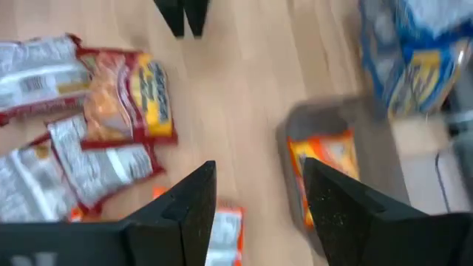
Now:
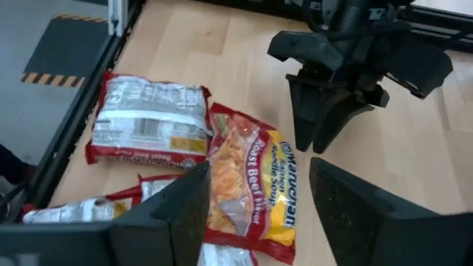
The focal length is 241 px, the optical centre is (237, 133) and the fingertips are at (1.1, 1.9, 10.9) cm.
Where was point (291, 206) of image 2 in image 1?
[162, 107]
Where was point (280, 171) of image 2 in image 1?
[148, 86]
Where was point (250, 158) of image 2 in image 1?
[121, 83]
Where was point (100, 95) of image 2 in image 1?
out of view
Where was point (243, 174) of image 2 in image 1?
[116, 96]
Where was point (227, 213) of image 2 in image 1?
[112, 126]
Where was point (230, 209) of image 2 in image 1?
[113, 122]
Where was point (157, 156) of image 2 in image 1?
[53, 104]
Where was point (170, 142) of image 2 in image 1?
[57, 89]
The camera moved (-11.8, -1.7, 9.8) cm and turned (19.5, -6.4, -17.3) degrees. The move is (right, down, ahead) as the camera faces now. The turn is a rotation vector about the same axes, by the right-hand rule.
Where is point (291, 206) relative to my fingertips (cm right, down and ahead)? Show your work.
Match in image 1: (162, 107)
Lens distortion: small
Without the rotation = (162, 107) rotated by (-19.5, 6.4, 17.3) degrees = (189, 171)
Disparity in x = 189 - 291 = -102 px
Pixels from centre = 189 - 237 = -48 px
Depth = (focal length * move right - pixels from centre * move ahead) / disparity = (241 * (-11.8) - (-48) * 9.8) / (-102) = (-2843.8 - (-470.4)) / (-102) = -2373.4 / (-102) = 23.3 cm
Right of the camera = (x - centre x) * depth / focal length = (291 - 237) * 23.3 / 241 = 5.2 cm
Down from the camera = (y - centre y) * depth / focal length = (206 - 133) * 23.3 / 241 = 7.1 cm
From the fingertips = (right, down, depth) - fingertips = (5.2, 7.1, 23.3) - (1.1, 1.9, 10.9) = (4.1, 5.2, 12.4) cm
Between the fingers? no
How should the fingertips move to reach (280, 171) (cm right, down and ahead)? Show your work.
Match in image 1: (148, 86)
Lens distortion: small
Without the rotation = (148, 86) rotated by (-19.5, 6.4, 17.3) degrees = (184, 149)
Disparity in x = 184 - 280 = -96 px
Pixels from centre = 184 - 237 = -53 px
Depth = (focal length * move right - pixels from centre * move ahead) / disparity = (241 * (-11.8) - (-53) * 9.8) / (-96) = (-2843.8 - (-519.4)) / (-96) = -2324.4 / (-96) = 24.2 cm
Right of the camera = (x - centre x) * depth / focal length = (280 - 237) * 24.2 / 241 = 4.3 cm
Down from the camera = (y - centre y) * depth / focal length = (171 - 133) * 24.2 / 241 = 3.8 cm
From the fingertips = (right, down, depth) - fingertips = (4.3, 3.8, 24.2) - (1.1, 1.9, 10.9) = (3.2, 1.9, 13.3) cm
Between the fingers? no
